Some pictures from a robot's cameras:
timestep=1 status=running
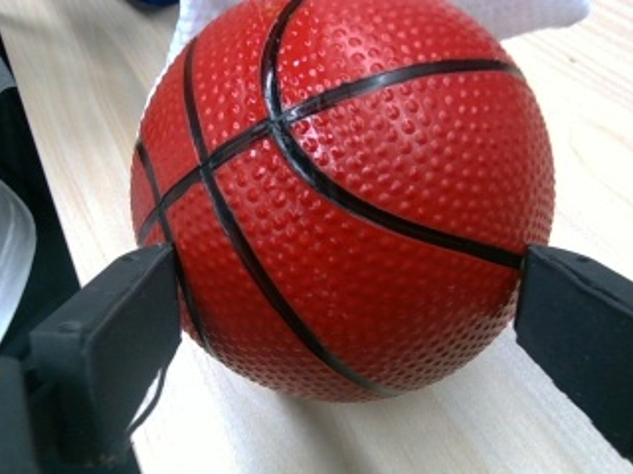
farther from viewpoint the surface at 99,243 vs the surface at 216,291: surface at 99,243
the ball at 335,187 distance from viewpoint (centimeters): 7.6
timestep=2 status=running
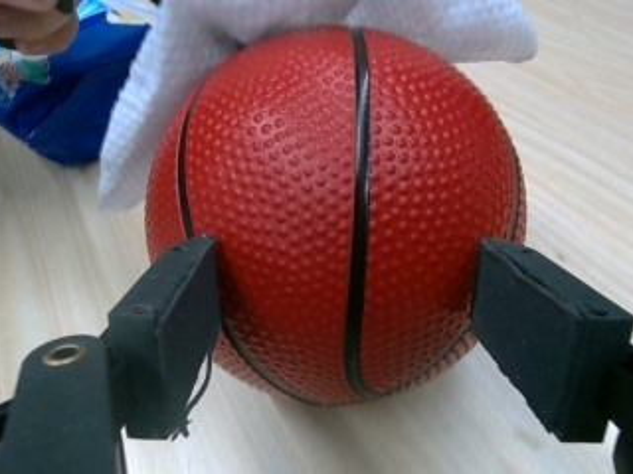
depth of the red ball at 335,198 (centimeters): 8.6
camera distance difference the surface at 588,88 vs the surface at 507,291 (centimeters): 20.6
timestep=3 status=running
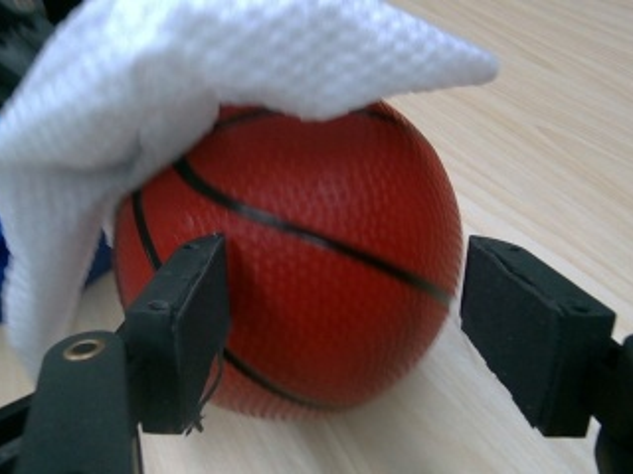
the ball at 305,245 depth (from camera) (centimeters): 9.4
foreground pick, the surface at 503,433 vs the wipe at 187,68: wipe at 187,68
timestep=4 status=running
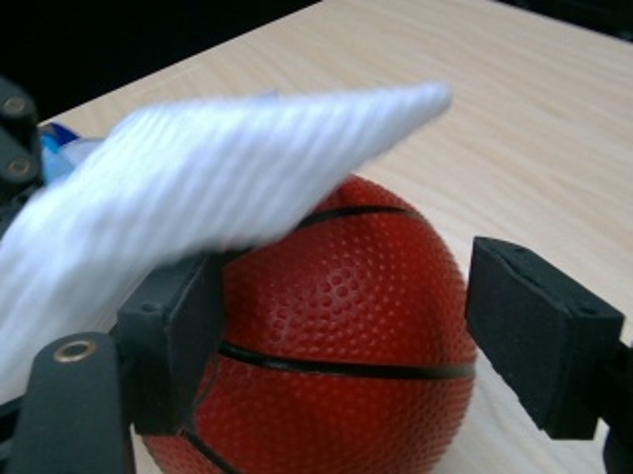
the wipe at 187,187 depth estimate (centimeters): 8.5
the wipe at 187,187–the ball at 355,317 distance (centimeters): 4.6
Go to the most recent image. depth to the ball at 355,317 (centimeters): 9.6
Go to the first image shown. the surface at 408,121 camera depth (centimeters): 7.6
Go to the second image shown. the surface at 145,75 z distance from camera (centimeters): 13.2
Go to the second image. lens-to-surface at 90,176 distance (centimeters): 28.0
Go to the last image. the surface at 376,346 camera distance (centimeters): 9.6
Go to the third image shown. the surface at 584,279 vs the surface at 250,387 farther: surface at 584,279
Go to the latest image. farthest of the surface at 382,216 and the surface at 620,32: surface at 620,32
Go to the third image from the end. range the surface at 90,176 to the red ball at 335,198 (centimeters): 24.9
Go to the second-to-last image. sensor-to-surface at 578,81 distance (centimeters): 29.5
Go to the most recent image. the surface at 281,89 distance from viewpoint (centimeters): 40.2
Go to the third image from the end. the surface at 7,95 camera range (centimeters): 22.4
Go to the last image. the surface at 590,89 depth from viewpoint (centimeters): 32.7
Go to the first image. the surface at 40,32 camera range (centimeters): 32.9
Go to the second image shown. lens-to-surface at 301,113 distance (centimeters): 9.1
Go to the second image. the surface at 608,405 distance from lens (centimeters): 6.5
